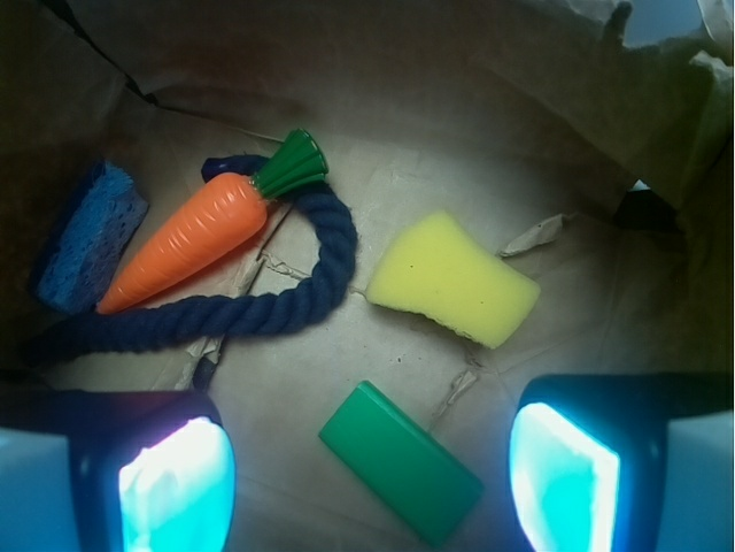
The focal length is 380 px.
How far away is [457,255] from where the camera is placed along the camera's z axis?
0.435 ft

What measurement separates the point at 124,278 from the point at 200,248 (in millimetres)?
41

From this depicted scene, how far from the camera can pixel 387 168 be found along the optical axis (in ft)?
0.586

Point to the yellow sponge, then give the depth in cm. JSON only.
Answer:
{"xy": [453, 280], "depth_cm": 13.4}

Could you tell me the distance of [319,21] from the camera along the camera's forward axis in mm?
143

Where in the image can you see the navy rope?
(294,301)

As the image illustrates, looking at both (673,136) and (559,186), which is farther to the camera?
(559,186)

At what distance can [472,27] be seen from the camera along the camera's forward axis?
0.117 meters

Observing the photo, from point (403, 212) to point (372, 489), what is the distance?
118mm

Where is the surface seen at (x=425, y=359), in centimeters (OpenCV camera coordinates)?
(3.3, 3.4, 16.6)

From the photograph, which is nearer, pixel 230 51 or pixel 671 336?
pixel 671 336

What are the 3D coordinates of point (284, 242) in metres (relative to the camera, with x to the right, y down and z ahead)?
(-0.031, -0.019, 0.179)

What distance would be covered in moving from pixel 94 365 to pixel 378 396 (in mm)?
132

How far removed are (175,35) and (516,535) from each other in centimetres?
25.2

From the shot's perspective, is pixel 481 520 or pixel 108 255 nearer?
pixel 481 520

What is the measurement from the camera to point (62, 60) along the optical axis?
5.63 inches

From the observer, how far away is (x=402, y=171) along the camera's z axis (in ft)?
0.581

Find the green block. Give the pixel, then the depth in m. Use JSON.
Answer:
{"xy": [399, 462], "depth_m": 0.144}

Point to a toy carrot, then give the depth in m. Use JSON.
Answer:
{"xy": [194, 240], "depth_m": 0.159}

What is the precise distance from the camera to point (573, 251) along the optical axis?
0.522ft

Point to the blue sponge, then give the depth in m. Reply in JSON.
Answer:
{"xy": [90, 235], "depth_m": 0.163}

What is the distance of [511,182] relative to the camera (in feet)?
0.551
